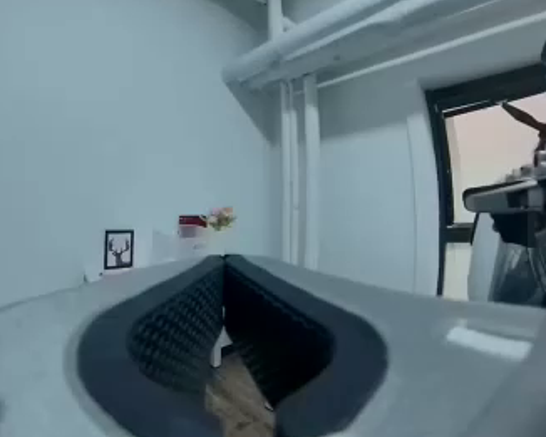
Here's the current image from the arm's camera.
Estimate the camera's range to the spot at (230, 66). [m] Roughly 1.48 m
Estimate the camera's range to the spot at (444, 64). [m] Roughly 1.17 m
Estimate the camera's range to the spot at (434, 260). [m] Roughly 1.35 m
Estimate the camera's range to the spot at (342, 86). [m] Roughly 1.54 m
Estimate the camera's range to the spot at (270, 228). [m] Roughly 2.06 m
